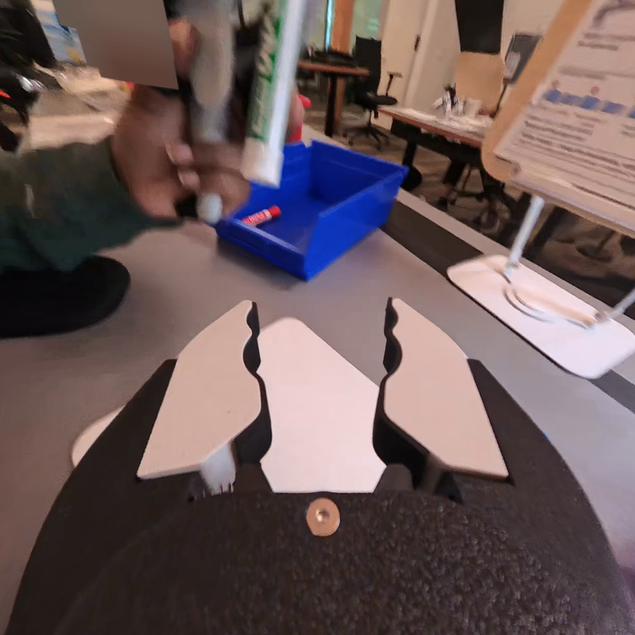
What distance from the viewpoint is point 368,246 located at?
0.49 m

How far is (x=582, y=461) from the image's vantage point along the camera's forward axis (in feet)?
0.82

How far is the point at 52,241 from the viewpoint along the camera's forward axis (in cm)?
24.6

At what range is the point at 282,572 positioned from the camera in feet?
0.14

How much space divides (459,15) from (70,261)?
222.1cm

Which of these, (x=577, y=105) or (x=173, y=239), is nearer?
(x=577, y=105)

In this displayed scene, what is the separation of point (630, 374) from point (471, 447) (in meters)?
0.44

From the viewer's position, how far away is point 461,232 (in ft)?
1.87

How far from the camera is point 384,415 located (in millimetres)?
72

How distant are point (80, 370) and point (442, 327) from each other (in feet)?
1.30

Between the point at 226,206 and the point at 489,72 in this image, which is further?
the point at 489,72

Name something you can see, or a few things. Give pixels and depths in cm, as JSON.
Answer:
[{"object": "blue bin", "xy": [350, 216], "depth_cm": 40.0}, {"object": "white whiteboard", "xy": [314, 401], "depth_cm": 26.7}, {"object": "grey table", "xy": [169, 282], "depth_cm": 37.4}, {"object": "red marker", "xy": [261, 215], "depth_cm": 49.1}]

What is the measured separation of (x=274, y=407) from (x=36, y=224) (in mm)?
248

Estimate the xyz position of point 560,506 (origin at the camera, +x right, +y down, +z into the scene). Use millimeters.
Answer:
(47, 37, 53)

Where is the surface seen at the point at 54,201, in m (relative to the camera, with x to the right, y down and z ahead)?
(-0.205, -0.090, 0.225)

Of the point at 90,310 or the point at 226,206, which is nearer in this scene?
the point at 226,206

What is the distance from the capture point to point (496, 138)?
36.4 cm

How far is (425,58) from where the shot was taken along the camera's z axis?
4.09 m
